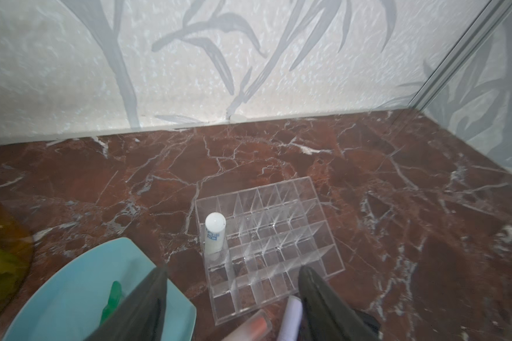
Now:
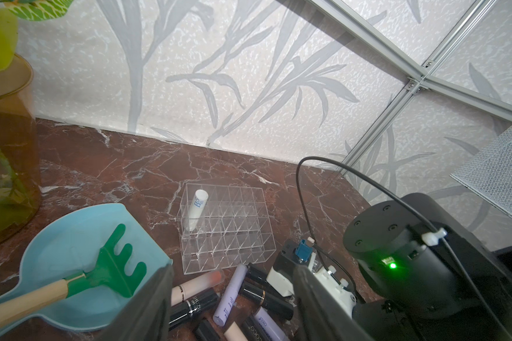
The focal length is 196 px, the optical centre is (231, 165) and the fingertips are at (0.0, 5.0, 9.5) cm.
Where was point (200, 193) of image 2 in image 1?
[213, 220]
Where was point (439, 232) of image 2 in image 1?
out of view
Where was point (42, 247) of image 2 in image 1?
[32, 325]
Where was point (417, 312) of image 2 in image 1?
out of view
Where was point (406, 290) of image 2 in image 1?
out of view
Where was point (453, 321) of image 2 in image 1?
out of view
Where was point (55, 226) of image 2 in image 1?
[45, 291]
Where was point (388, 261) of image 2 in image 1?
out of view
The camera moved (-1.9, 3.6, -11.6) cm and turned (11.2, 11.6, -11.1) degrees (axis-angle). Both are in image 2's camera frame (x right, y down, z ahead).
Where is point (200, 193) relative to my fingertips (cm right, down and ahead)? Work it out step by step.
Same point in image 1: (213, 220)
Lens distortion: small
With the camera's turn undone = (213, 220) rotated by (-11.2, -11.6, 11.1) degrees = (153, 259)
Parallax in y = 259 − 193 = 66 px
Pixels from centre = 259 − 165 = 94 px
Depth = (focal length × move down − pixels from centre × move ahead) ÷ parallax = (196 × 3.6 − 94 × (-11.6)) ÷ 66 = (705.6 − (-1090.4)) ÷ 66 = 1796 ÷ 66 = 27.2 cm
Right of the camera ≈ -4.4 cm
Down from the camera ≈ 3.6 cm
Offset = (right, down, depth) − fingertips = (-4.4, 3.6, 27.2) − (0.0, 5.0, 9.5) = (-4.4, -1.4, 17.7) cm
Between the fingers? no
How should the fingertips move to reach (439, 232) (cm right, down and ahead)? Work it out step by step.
Same point in image 1: out of view, so can't triangulate
Depth by eye ≈ 12.4 cm
Right of the camera ≈ 13.2 cm
Down from the camera ≈ 4.0 cm
Offset = (right, down, depth) − fingertips = (13.2, 4.0, 12.4) − (0.0, 5.0, 9.5) = (13.2, -1.0, 2.9) cm
Between the fingers? no
